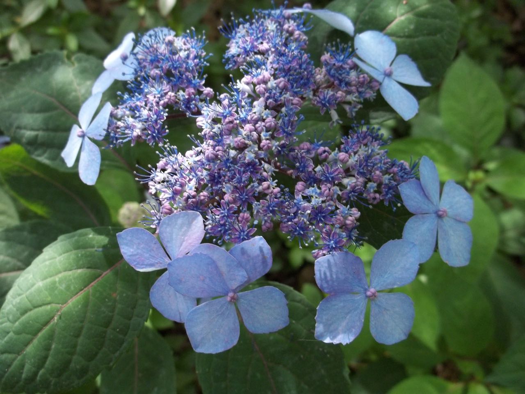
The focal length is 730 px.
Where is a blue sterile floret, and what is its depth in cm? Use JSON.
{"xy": [438, 216], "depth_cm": 21.5}
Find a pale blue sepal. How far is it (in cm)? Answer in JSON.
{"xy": [213, 326], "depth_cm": 19.7}
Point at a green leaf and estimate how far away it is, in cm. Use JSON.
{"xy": [472, 106], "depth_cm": 34.0}
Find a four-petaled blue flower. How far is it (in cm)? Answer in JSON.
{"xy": [228, 287], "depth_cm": 19.8}
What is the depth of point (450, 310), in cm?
33.5
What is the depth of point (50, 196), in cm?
28.9
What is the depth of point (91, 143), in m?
0.23
